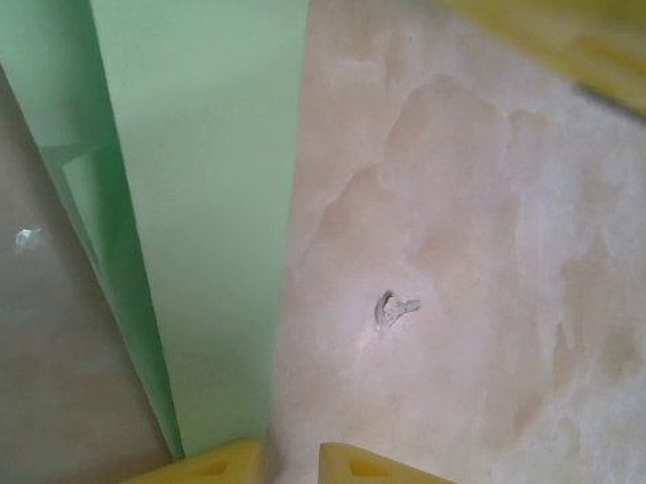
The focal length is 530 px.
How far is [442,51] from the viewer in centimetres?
12.6

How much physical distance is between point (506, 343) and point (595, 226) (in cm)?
5.9

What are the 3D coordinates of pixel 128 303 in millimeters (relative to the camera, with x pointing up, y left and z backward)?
(-9, 27, -73)

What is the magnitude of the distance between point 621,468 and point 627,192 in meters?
0.098

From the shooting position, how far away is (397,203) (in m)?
0.117

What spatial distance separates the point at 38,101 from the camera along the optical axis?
6.6cm

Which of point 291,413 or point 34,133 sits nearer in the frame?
point 34,133

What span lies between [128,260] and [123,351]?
0.017 m

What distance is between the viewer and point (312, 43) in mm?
102

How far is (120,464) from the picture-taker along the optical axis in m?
0.078

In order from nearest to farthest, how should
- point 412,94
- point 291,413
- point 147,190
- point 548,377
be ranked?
point 147,190, point 291,413, point 412,94, point 548,377

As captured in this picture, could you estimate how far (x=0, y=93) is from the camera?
6.8 cm

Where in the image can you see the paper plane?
[206, 147]

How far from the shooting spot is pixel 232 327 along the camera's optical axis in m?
0.079

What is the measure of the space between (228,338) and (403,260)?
0.051 metres

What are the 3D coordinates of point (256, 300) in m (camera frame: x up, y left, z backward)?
(-0.009, 0.010, -0.080)

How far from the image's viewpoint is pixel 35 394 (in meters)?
0.070

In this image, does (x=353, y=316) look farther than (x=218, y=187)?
Yes
